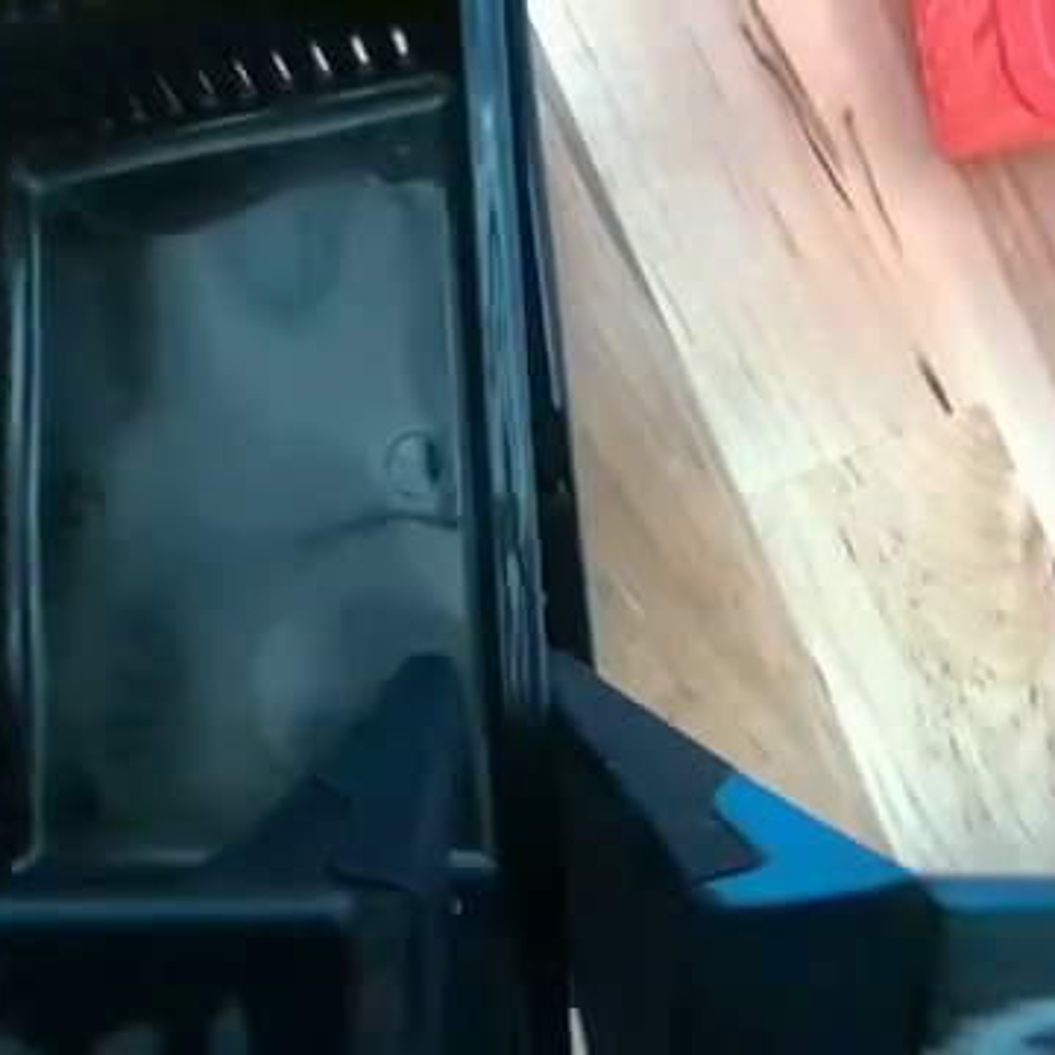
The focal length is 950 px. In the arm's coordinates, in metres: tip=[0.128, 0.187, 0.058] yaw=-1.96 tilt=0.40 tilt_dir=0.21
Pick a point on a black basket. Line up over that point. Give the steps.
Black basket: at (124, 435)
Spot straight below the gripper: (543, 617)
Gap right in the image ≈ -0.073 m
Gap up in the image ≈ 0.034 m
Image right, in the arm's axes = (cos(yaw), sin(yaw)) = (cos(-1.96), sin(-1.96)) = (-0.379, -0.925)
Image up, in the arm's axes = (-sin(yaw), cos(yaw)) = (0.925, -0.379)
Move = gap right × image right + gap up × image up = -0.073 × (-0.379, -0.925) + 0.034 × (0.925, -0.379) = (0.059, 0.055) m
New position = tip + move = (0.128, 0.187) + (0.059, 0.055) = (0.187, 0.242) m
Length of the move = √(0.059² + 0.055²) = 0.081 m
Lined up before the move (within 0.02 m)? 0.081 ≥ 0.02, so no
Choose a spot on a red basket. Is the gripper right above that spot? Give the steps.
Red basket: at (1009, 98)
Spot straight below the gripper: (543, 617)
Gap right in the image ≈ 0.074 m
Gap up in the image ≈ 0.086 m
Image right, in the arm's axes = (cos(yaw), sin(yaw)) = (cos(-1.96), sin(-1.96)) = (-0.379, -0.925)
Image up, in the arm's axes = (-sin(yaw), cos(yaw)) = (0.925, -0.379)
Move = gap right × image right + gap up × image up = 0.074 × (-0.379, -0.925) + 0.086 × (0.925, -0.379) = (0.052, -0.101) m
New position = tip + move = (0.128, 0.187) + (0.052, -0.101) = (0.180, 0.086) m
Length of the move = √(0.052² + (-0.101)²) = 0.114 m
Lined up (within 0.02 m)? 0.114 ≥ 0.02, so no
